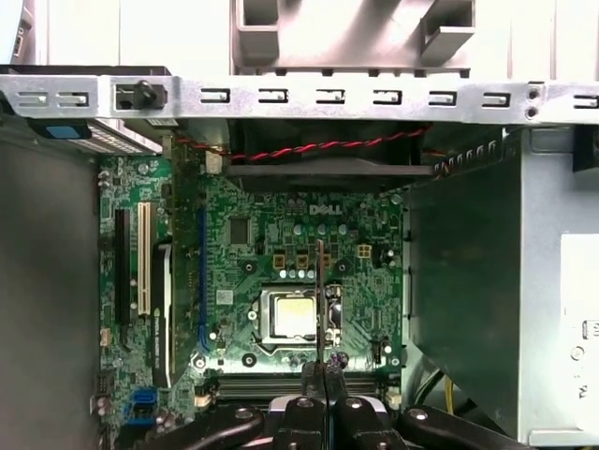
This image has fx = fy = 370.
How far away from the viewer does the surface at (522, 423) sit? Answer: Roughly 162 millimetres.
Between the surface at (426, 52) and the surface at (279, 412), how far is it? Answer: Roughly 296 millimetres.
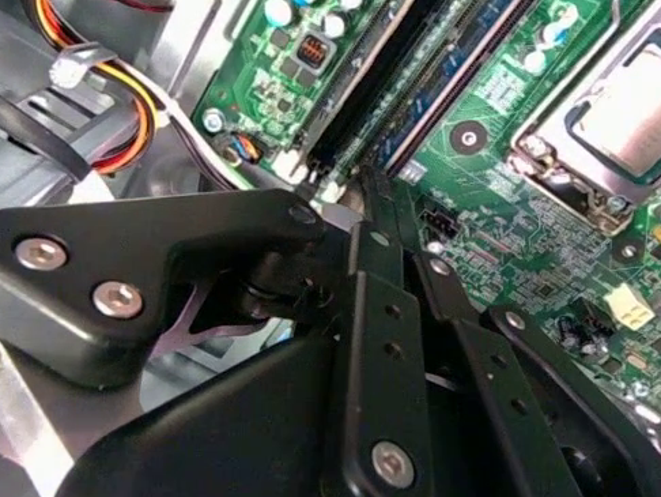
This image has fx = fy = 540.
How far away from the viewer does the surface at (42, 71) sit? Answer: Roughly 154 millimetres.
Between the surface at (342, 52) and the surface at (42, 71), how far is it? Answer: Roughly 87 millimetres.
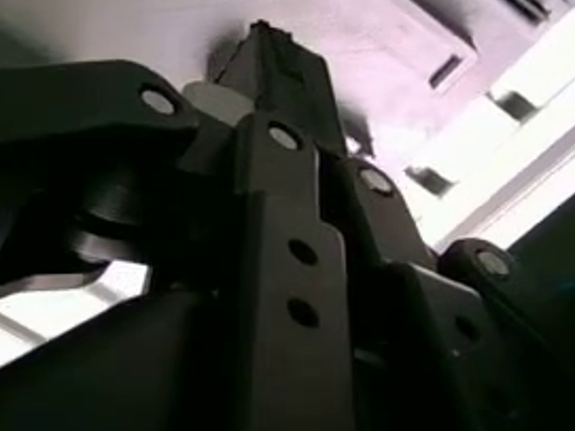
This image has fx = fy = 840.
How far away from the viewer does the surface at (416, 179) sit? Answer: Roughly 306 millimetres.
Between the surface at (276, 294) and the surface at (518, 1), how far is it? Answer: Roughly 171 millimetres.
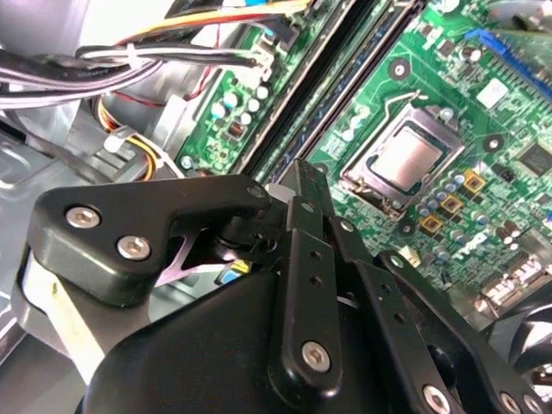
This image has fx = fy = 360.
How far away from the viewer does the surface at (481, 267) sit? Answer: Roughly 258 millimetres.
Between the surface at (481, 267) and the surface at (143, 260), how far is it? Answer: Roughly 258 millimetres.
